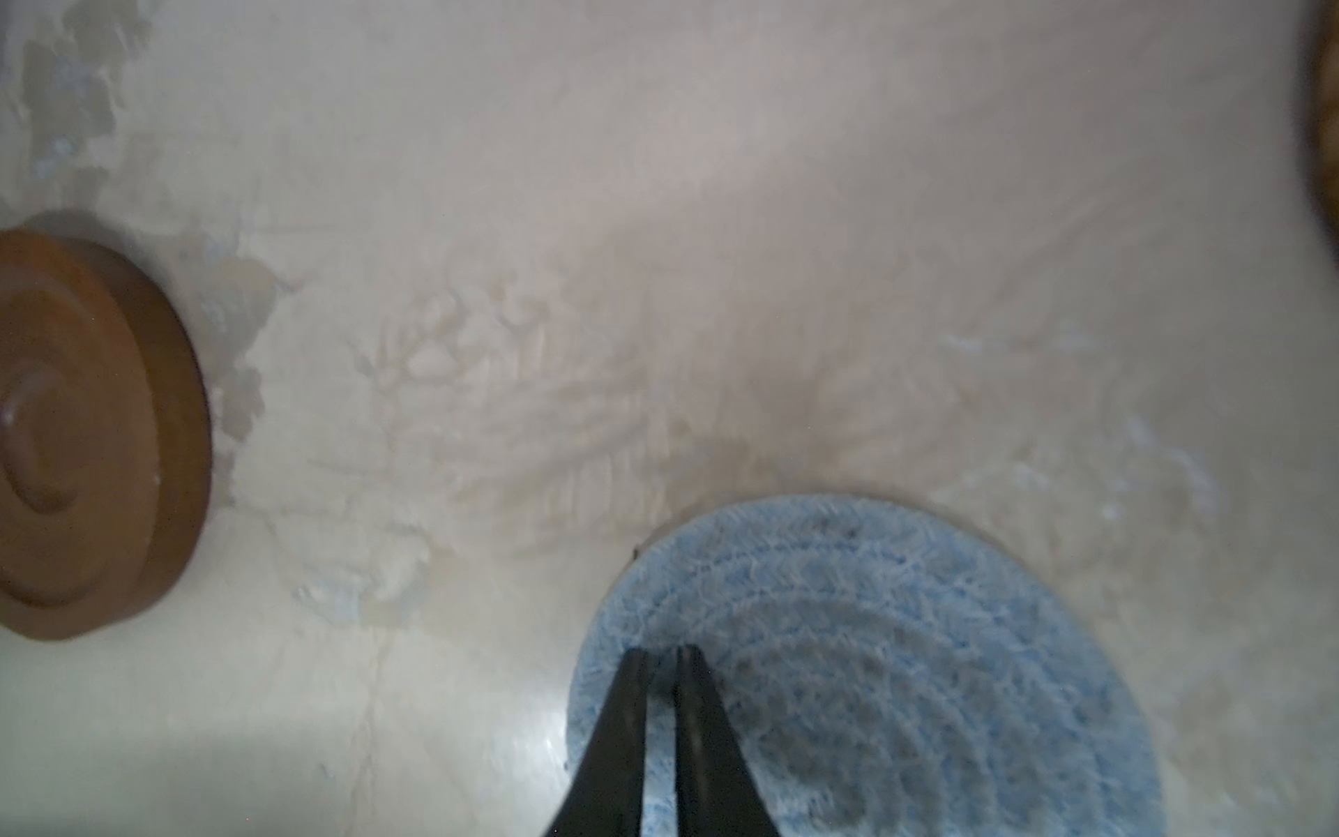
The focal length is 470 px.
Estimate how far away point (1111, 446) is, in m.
0.08
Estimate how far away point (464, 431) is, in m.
0.11
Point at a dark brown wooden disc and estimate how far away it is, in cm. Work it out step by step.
Position in the image: (104, 411)
Endpoints: (105, 248), (105, 623)
Size in the image = 623 - 248 = 375 px
Actual size ≈ 9.7 cm
Depth = focal length · actual size / size in the image = 470 · 9.7 / 375 = 12.2 cm
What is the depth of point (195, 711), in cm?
13.9
